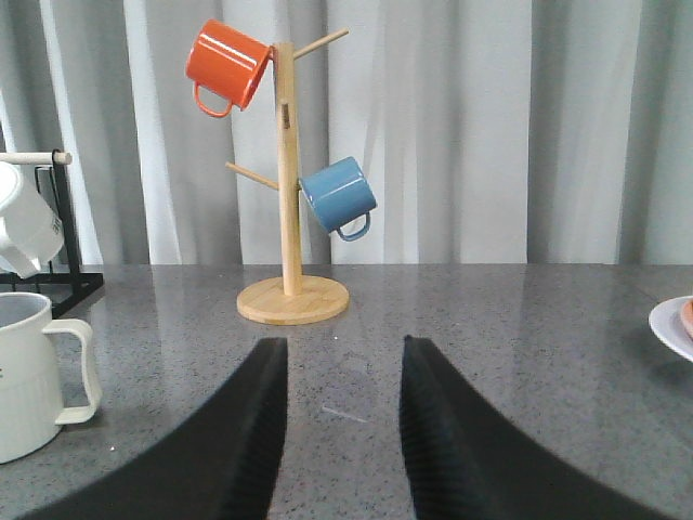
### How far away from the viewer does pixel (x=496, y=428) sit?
7.9 centimetres.

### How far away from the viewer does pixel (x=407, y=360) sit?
10.7 centimetres.

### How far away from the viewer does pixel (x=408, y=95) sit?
71.1 centimetres.

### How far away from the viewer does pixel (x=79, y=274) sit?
65.7 centimetres.

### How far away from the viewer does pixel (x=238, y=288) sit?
68.5 centimetres.

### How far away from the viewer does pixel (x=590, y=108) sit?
69.2 centimetres.

